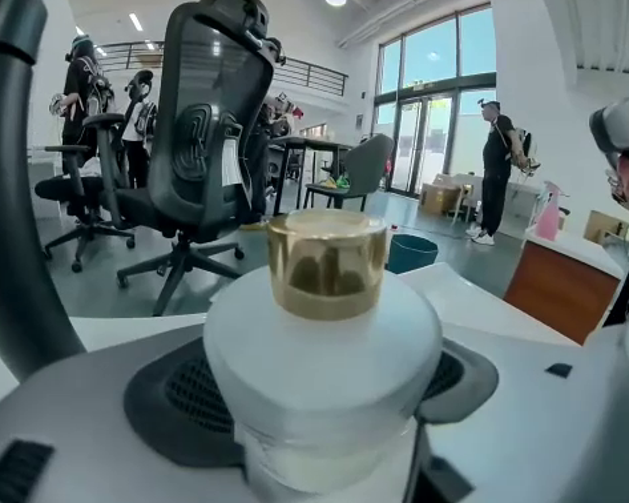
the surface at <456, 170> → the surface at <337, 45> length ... 478 centimetres.
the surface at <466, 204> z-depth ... 261 centimetres.
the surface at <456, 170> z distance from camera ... 307 centimetres.
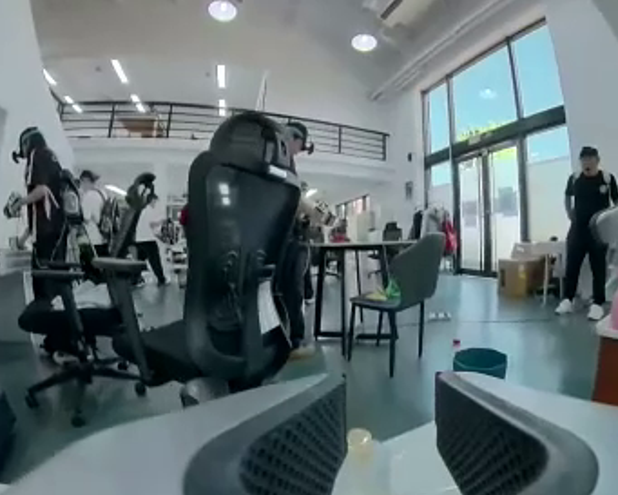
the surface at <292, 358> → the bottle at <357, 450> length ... 157 centimetres.
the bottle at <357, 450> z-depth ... 24 centimetres.
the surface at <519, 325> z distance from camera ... 180 centimetres.
